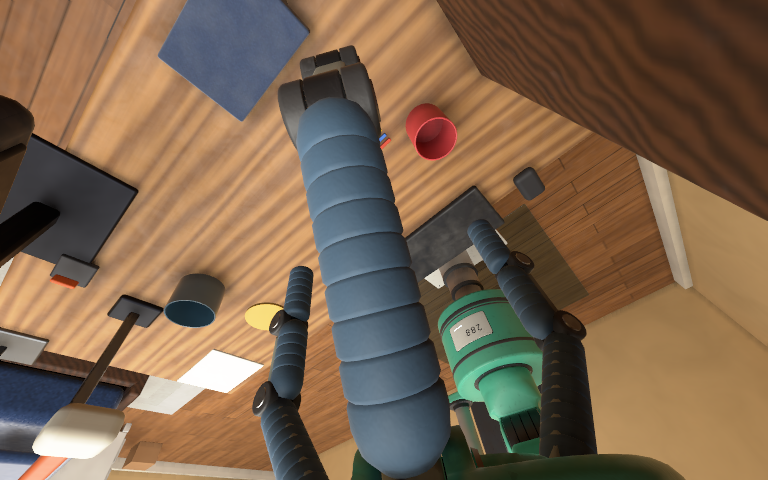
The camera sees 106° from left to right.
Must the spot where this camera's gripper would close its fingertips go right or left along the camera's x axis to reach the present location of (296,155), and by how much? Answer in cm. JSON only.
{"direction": "left", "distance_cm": 20.1}

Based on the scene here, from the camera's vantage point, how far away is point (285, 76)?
575 mm

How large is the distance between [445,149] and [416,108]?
0.111m

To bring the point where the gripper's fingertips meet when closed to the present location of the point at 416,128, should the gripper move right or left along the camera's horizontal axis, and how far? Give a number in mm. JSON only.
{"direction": "right", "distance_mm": 70}

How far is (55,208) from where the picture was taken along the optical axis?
0.670m

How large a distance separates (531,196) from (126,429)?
4286 millimetres

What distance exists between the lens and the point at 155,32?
0.507 m

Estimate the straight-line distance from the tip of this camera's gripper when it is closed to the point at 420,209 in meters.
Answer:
0.661

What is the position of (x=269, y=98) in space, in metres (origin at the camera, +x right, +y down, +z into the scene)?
(-0.236, -0.292, 0.596)

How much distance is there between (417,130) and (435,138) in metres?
0.123

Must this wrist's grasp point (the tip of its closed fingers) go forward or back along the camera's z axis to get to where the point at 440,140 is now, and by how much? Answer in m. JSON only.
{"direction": "forward", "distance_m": 0.489}

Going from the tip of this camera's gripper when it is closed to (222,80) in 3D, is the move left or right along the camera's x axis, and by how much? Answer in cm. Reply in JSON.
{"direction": "left", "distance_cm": 29.5}

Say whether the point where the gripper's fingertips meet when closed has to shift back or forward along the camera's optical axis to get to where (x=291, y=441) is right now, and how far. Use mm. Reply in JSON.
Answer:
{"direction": "back", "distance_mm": 64}

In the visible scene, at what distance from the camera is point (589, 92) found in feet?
0.969

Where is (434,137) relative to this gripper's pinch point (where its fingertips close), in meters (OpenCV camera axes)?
(0.125, -0.225, 0.514)

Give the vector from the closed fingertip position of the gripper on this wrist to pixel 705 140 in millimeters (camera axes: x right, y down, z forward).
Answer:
(234, -52, 31)

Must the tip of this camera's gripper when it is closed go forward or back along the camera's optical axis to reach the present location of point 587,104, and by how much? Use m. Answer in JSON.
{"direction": "forward", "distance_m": 0.141}

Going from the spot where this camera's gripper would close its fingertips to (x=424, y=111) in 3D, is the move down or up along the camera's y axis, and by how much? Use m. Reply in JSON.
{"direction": "up", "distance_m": 0.249}

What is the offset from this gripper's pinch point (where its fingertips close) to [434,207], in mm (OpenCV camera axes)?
(149, -73, 650)

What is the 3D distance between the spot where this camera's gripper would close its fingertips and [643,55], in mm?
218
